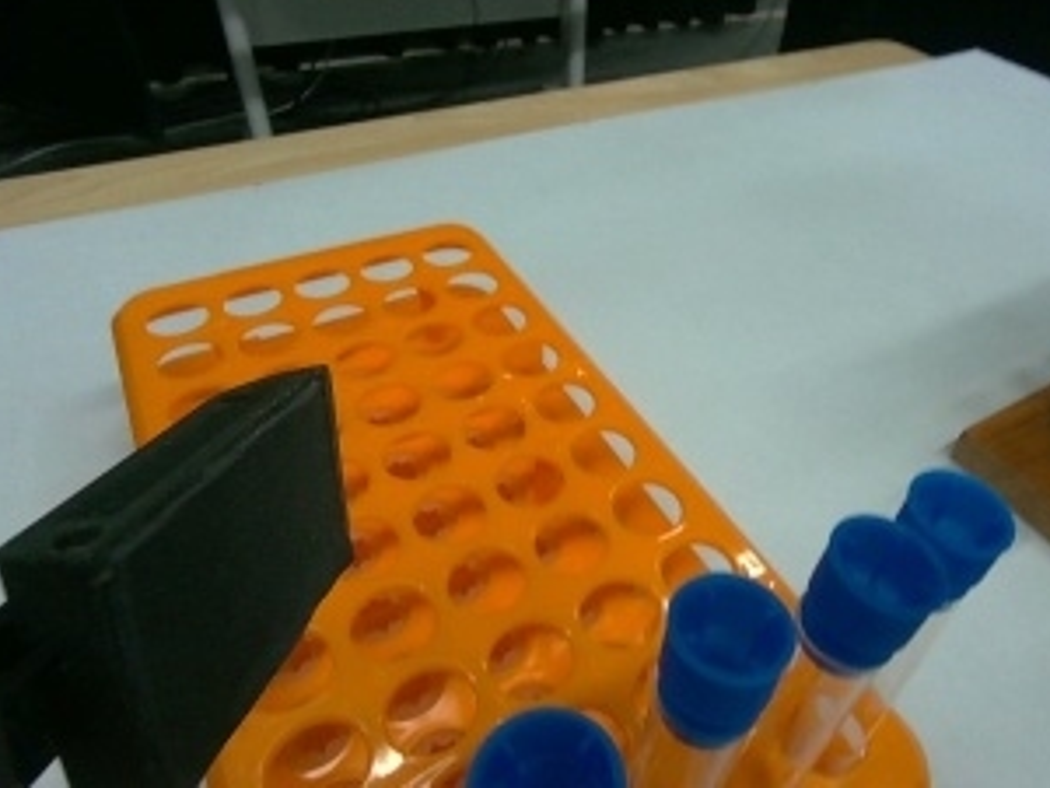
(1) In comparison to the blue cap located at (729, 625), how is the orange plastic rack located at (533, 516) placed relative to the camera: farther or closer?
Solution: Farther.
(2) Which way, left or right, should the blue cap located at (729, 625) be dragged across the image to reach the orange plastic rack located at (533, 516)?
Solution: Left.
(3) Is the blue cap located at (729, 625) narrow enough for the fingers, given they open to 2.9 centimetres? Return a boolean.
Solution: True
